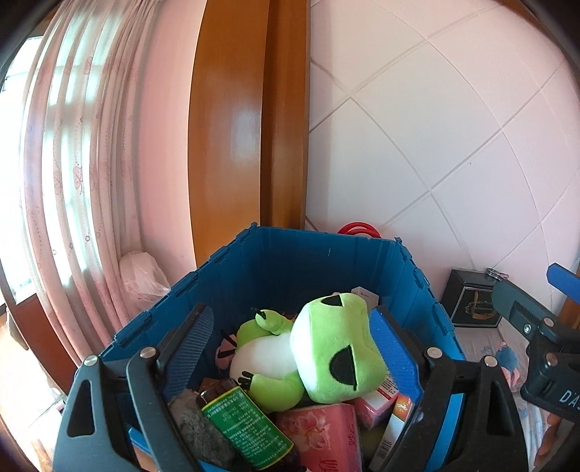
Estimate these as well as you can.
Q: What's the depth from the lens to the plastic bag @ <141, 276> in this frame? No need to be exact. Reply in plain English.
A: The scene depth at the plastic bag @ <141, 276> is 916 millimeters.
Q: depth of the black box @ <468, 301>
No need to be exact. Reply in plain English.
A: The camera is separated from the black box @ <468, 301> by 540 millimeters.
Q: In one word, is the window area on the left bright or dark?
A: Bright
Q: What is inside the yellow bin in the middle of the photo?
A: The bin is blue, not yellow.
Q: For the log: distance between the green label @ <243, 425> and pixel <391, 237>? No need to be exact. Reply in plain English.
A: Going straight from the green label @ <243, 425> to pixel <391, 237> covers 698 millimeters.
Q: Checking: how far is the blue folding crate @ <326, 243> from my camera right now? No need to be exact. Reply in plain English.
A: Along the camera's viewing axis, the blue folding crate @ <326, 243> is 564 millimeters out.
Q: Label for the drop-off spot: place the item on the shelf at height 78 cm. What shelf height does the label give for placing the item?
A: 78 cm
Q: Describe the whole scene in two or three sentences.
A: An open bin holding a soft toy and several packaged items sits in a room, with dark gripper parts visible at the edges of the view. Behind it are a tall wooden panel and a pale wall marked with diagonal lines. A curtain hangs by a bright window on the left.
